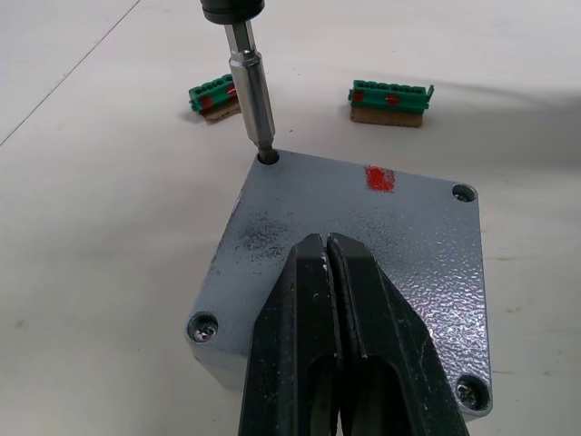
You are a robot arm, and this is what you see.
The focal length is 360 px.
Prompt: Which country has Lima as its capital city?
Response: Lima is the capital city of Peru.

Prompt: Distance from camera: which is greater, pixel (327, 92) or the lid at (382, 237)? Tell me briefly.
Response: Looks like pixel (327, 92).

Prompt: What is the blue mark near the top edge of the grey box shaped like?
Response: The mark is red, not blue; it's roughly square.

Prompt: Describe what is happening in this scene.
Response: A metal driver bit is positioned at a corner hole of a grey box on a pale, worn surface. Dark gripper fingers reach in from the bottom of the view. Two small green parts with red marks sit on brown bases behind the box.

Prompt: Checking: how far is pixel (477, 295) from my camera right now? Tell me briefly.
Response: 96 millimetres.

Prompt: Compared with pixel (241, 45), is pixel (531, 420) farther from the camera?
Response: yes

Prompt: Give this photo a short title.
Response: Driver Bit at a Box's Corner

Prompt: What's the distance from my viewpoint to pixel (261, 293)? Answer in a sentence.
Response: The depth is 92 millimetres.

